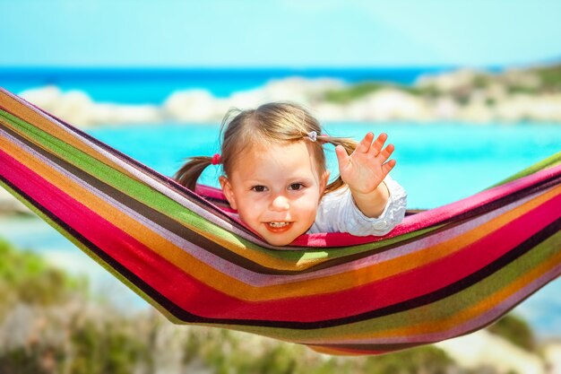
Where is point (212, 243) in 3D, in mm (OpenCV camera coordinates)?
(-127, 106, 1439)

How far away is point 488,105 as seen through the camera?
560 inches

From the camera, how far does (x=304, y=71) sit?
16828 millimetres

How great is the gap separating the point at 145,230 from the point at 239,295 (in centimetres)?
22

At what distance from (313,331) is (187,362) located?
1.99 metres

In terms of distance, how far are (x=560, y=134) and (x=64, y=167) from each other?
12.0 m

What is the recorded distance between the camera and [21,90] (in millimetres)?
13797

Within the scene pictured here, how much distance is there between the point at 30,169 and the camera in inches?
59.4

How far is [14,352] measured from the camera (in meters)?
3.46

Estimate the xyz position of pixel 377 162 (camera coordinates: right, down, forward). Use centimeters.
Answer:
(16, -4, 128)

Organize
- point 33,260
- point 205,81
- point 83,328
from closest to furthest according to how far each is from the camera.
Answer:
point 83,328
point 33,260
point 205,81

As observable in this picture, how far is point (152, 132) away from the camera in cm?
1258

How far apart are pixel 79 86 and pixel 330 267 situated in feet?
43.0

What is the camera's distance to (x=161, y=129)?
12.7 meters

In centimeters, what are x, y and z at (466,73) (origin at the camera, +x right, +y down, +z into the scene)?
(407, -249, 1683)

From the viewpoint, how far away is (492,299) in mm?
1617

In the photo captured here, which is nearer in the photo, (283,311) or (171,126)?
(283,311)

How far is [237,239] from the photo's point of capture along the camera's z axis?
1427 millimetres

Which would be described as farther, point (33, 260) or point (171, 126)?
point (171, 126)

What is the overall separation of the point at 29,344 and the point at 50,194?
2249mm

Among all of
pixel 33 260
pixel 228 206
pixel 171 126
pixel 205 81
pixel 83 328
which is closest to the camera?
pixel 228 206

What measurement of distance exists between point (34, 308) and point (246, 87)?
11.6m

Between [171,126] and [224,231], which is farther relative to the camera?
[171,126]
